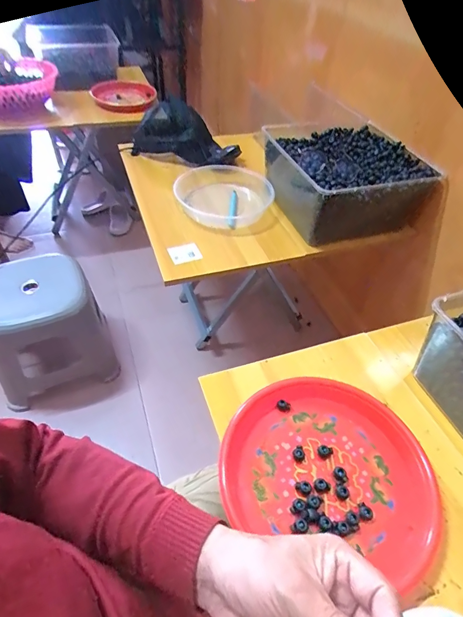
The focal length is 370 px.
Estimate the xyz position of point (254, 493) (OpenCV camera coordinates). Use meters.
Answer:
(0.027, 0.223, 0.445)

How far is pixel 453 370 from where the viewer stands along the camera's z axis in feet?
1.66

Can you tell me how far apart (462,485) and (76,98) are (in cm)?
132.6

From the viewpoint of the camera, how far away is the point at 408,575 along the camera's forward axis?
0.37 metres

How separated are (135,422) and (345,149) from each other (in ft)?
3.10

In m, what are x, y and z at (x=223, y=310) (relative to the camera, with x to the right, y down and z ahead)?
(-0.024, 0.007, 1.151)

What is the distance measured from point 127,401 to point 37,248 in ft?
2.94

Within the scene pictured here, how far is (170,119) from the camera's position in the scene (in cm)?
109.9

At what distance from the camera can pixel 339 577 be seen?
0.24 m

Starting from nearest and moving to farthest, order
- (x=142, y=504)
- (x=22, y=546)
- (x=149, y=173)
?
(x=22, y=546)
(x=142, y=504)
(x=149, y=173)

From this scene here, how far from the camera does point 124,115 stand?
48.40 inches

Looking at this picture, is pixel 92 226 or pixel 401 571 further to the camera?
pixel 92 226

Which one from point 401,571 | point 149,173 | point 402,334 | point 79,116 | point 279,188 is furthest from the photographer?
point 79,116

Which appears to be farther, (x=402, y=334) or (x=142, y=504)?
(x=402, y=334)

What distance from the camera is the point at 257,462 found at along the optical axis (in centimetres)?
46.8

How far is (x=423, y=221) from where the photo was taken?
2.709ft

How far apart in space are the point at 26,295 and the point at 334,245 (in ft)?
2.56

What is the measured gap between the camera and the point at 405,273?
119.4cm

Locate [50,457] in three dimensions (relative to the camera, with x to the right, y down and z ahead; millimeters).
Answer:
(-166, 137, 339)

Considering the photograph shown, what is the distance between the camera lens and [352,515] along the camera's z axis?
1.396 ft

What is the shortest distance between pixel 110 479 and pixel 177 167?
0.98 m

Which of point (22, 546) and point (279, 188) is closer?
point (22, 546)

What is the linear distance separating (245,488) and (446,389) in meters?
0.31
